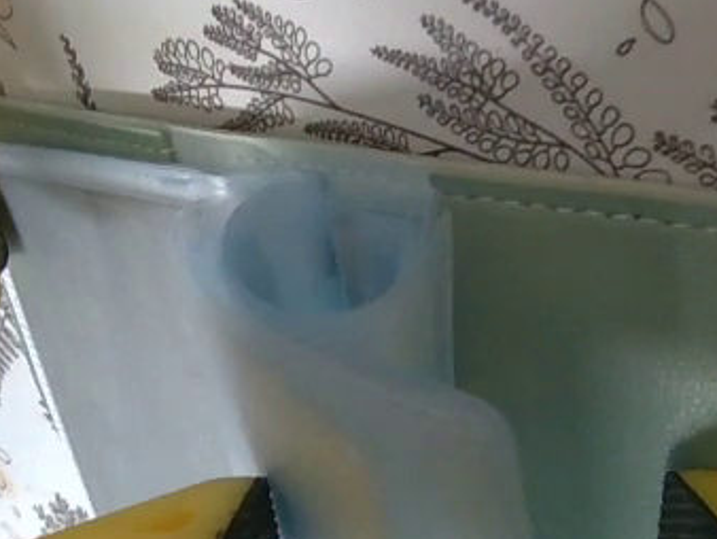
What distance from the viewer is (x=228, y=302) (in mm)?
99

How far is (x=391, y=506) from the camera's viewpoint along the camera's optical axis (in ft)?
0.314

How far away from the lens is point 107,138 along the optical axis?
0.130 metres

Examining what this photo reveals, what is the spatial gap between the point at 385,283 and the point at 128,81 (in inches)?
2.04

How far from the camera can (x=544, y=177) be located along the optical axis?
0.287ft

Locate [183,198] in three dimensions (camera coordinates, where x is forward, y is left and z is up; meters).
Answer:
(0.122, 0.025, 0.010)

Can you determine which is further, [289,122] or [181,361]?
[181,361]

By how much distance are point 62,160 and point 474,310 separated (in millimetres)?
75

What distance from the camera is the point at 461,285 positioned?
9.8cm

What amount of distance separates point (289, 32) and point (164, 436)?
81 millimetres

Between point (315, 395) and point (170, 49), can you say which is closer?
point (315, 395)

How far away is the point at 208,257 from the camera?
0.335 ft

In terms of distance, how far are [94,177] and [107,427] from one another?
5.8 centimetres

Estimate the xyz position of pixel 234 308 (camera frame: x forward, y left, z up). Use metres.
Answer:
(0.098, 0.014, -0.004)

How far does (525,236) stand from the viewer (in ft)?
0.298

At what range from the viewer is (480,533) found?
95 mm

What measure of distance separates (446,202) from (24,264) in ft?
0.314

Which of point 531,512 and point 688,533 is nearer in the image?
point 688,533

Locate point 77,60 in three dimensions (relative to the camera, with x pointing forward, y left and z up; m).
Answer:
(0.129, 0.042, 0.032)

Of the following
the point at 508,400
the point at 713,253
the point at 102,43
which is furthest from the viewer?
the point at 102,43

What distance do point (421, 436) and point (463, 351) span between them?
15 millimetres

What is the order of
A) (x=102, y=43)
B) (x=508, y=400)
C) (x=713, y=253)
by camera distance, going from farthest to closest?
(x=102, y=43) > (x=508, y=400) > (x=713, y=253)

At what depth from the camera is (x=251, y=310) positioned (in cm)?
9.9
